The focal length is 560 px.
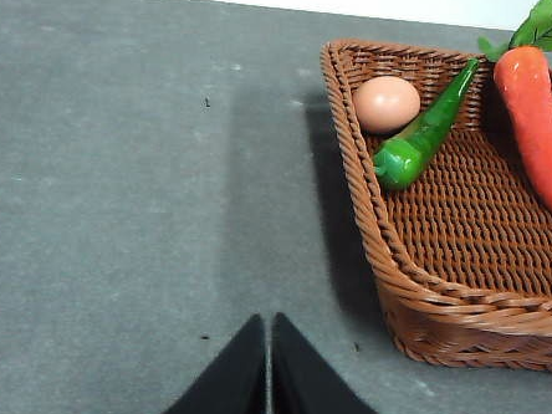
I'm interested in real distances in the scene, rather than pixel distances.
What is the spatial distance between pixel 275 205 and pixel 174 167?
0.08 metres

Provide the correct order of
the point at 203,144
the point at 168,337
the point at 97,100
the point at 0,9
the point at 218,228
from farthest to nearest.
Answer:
the point at 0,9, the point at 97,100, the point at 203,144, the point at 218,228, the point at 168,337

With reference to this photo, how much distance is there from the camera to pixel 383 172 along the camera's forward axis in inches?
13.68

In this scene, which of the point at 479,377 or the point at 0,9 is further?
the point at 0,9

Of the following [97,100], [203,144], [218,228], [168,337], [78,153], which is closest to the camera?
[168,337]

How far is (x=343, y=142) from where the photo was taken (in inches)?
12.50

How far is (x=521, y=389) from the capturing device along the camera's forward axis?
10.79 inches

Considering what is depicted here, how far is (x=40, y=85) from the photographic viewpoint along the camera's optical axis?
46.0cm

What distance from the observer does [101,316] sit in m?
0.27

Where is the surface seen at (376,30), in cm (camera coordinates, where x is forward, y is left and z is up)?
(70.0, -12.4, 22.0)

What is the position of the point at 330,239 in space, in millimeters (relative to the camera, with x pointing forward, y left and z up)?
(346, -33, -20)

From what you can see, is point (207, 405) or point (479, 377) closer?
point (207, 405)

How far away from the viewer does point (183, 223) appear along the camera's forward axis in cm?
34.0

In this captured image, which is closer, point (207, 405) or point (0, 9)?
point (207, 405)

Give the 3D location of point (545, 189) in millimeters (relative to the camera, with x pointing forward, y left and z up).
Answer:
(380, -179, 12)

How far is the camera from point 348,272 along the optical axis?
0.32 meters

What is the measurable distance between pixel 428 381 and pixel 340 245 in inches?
3.89

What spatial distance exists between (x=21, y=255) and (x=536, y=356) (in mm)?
260

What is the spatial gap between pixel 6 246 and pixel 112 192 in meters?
0.07

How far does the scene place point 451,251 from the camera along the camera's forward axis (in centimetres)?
33.5

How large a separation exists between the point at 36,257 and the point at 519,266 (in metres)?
0.27

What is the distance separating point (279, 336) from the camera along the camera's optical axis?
0.11 m

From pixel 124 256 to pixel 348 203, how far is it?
0.15m
